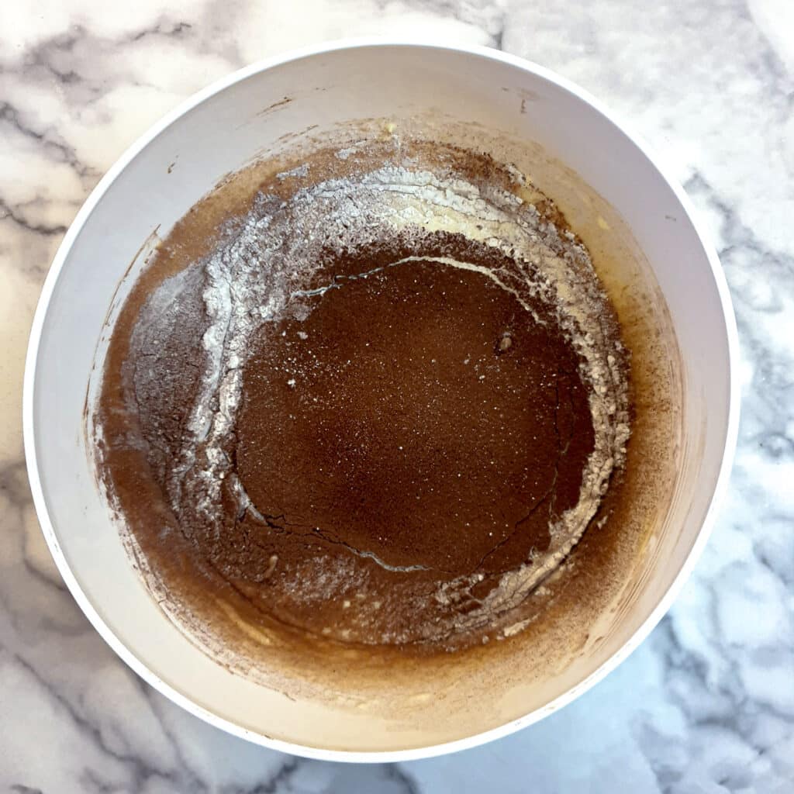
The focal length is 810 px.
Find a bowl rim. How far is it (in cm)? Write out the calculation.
Position in the image: (33, 359)
Opposite edges: (161, 692), (600, 103)
Size in the image = √((600 - 161)² + (692 - 103)²) = 735 px
Real size ≈ 24.5 cm
Depth = focal length × real size / size in the image = 810 × 24.5 / 735 = 27.0 cm
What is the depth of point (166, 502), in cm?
32.1
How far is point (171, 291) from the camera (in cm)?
31.6
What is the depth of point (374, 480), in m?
0.317
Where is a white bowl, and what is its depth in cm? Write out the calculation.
Position in the image: (229, 147)
Opposite edges: (63, 575), (635, 142)
Size in the image = √((635 - 63)² + (575 - 142)²) = 717 px
Real size ≈ 25.6 cm
Depth = focal length × real size / size in the image = 810 × 25.6 / 717 = 28.9 cm
